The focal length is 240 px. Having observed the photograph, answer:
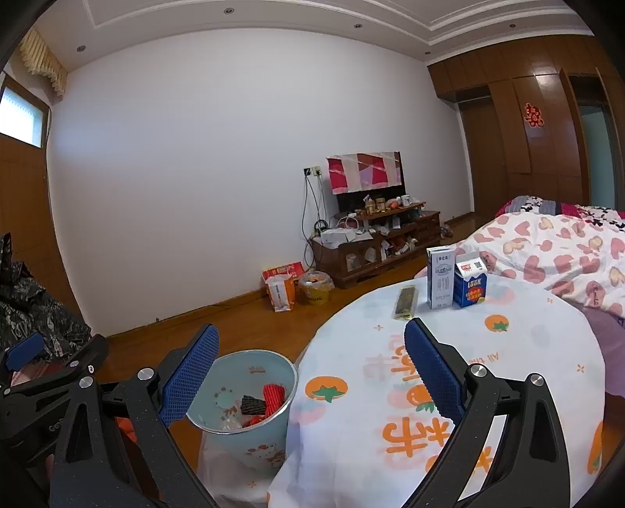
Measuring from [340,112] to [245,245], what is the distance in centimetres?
169.7

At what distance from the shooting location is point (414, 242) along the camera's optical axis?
2385mm

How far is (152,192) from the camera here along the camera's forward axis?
1654 millimetres

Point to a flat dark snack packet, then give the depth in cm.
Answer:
(406, 303), 50.2 cm

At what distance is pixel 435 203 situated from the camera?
310.9 cm

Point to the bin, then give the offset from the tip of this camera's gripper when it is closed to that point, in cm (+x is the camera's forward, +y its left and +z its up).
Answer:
(250, 438), offset (15.4, 9.0, -23.9)

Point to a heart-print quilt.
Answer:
(555,250)

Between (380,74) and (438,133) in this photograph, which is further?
(438,133)

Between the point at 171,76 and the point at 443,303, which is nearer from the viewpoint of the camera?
the point at 443,303

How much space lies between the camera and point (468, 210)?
11.841 ft

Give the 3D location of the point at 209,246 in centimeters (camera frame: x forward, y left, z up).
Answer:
(196.0, 85.4, 8.6)

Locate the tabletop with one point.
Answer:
(508,352)

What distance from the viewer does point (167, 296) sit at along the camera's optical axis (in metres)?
1.861

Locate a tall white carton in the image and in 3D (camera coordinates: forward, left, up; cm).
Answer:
(440, 279), at (45.9, -28.0, -5.0)

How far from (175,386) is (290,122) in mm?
2378

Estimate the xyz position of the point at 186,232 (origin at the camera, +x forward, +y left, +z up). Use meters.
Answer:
(1.850, 1.036, 0.206)

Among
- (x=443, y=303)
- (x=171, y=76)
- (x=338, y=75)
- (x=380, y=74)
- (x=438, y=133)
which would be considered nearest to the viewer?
(x=443, y=303)

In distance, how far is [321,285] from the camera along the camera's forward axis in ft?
6.019

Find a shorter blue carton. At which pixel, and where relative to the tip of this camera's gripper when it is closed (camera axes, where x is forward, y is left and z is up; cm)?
(472, 287), offset (30.6, -35.2, -3.1)

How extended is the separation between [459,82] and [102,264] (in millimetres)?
5094

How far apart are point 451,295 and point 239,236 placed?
1.861 metres

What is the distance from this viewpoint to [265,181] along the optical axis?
6.762 feet

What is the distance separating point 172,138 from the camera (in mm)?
1633
